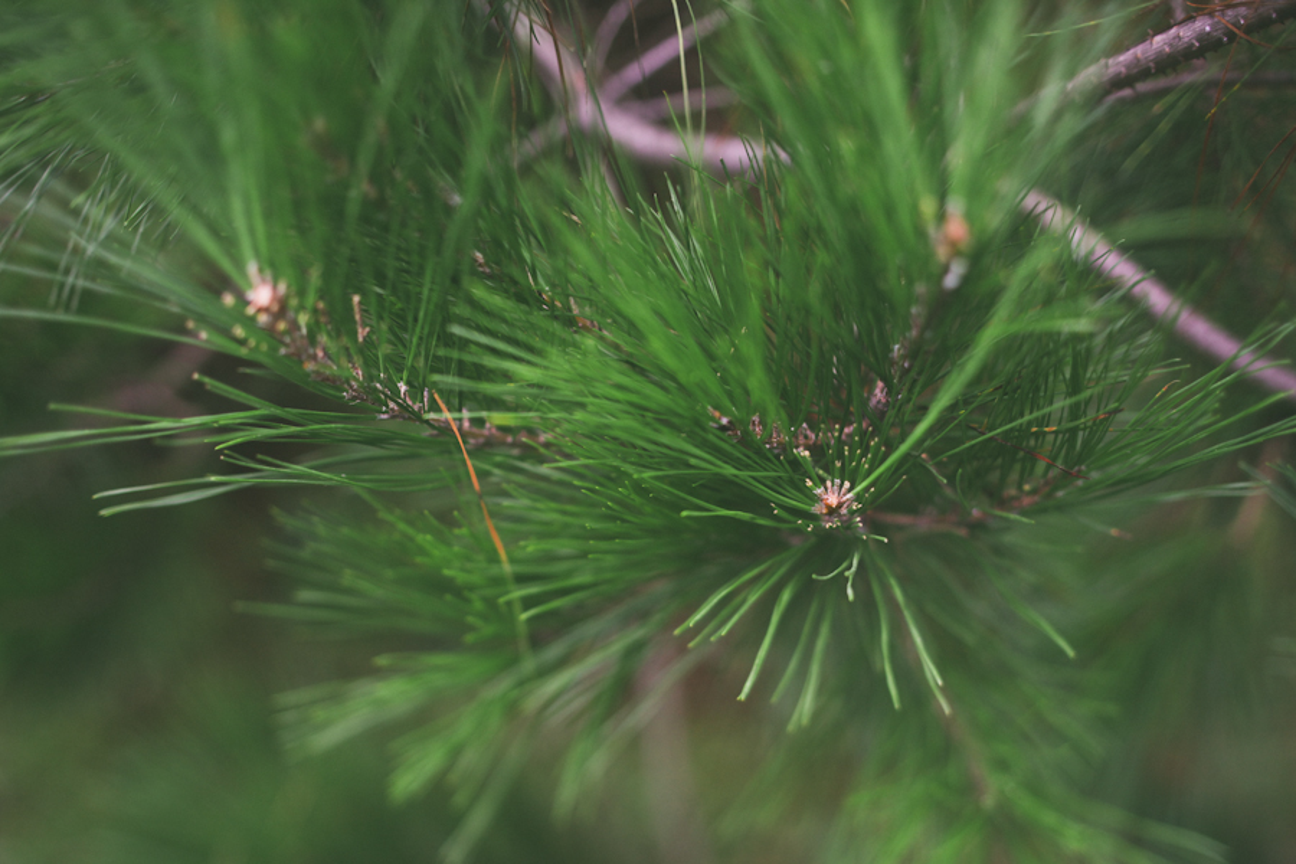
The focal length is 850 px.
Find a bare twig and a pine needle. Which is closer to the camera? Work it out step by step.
Bare twig: at (658, 56), depth ≈ 30.1 cm
Pine needle: at (496, 534), depth ≈ 20.5 cm
Comparison: 20.5 < 30.1
Closer: pine needle
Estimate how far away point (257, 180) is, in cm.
14.9
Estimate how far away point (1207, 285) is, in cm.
27.8
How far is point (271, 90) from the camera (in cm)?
14.4
